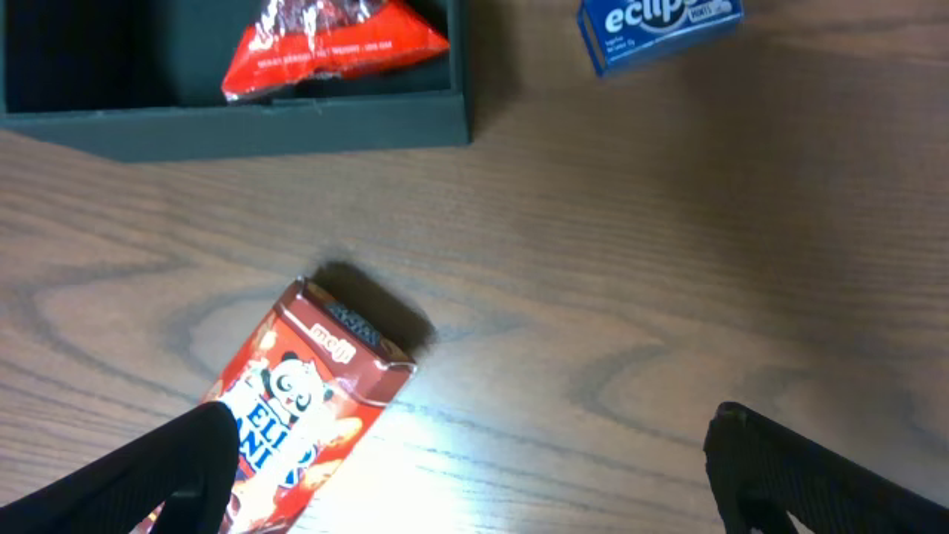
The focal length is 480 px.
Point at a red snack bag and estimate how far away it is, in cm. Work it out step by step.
Position in the image: (315, 376)
Edges: (222, 371), (340, 463)
Apparent size = sqrt((340 - 222)^2 + (463 - 371)^2) = 150 px
True size: about 7.5 cm
Depth = focal length * true size / apparent size = 480 * 7.5 / 150 = 24.0 cm
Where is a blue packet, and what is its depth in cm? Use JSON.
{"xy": [633, 30], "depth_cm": 24.8}
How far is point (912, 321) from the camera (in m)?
0.263
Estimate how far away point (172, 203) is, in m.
0.277
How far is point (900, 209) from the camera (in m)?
0.265
